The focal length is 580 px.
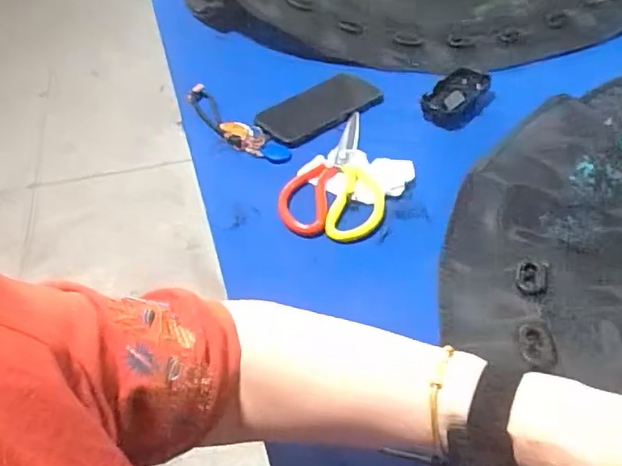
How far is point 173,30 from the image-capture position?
3.262 feet

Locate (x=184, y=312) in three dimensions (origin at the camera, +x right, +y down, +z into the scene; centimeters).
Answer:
(-8.0, 5.0, 36.1)

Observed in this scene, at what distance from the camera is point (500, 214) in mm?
601

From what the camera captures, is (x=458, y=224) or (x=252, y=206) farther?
(x=252, y=206)

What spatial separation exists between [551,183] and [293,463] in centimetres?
40.0

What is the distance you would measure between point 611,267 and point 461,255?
13.6 centimetres

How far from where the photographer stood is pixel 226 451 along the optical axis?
3.930ft

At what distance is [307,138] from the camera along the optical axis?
28.05 inches

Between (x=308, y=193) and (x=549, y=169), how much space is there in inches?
10.30

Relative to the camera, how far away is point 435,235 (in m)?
0.58

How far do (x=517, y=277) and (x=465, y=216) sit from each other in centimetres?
8.6

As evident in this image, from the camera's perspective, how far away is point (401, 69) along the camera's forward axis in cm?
83.6

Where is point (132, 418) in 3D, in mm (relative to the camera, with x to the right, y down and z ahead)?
(-94, 97, 300)

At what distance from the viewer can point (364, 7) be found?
0.91 m

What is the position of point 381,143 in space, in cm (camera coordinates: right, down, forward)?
(8.5, -10.9, 70.2)

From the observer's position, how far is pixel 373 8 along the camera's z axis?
35.80 inches

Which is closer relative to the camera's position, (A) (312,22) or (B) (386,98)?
(B) (386,98)

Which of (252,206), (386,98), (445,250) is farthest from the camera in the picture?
(386,98)

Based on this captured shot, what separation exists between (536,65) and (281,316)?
0.64 m

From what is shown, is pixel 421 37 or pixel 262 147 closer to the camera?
pixel 262 147

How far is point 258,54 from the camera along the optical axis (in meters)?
0.89

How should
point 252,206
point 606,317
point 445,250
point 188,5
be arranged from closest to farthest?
point 606,317 → point 445,250 → point 252,206 → point 188,5

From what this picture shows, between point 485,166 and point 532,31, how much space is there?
14.74 inches
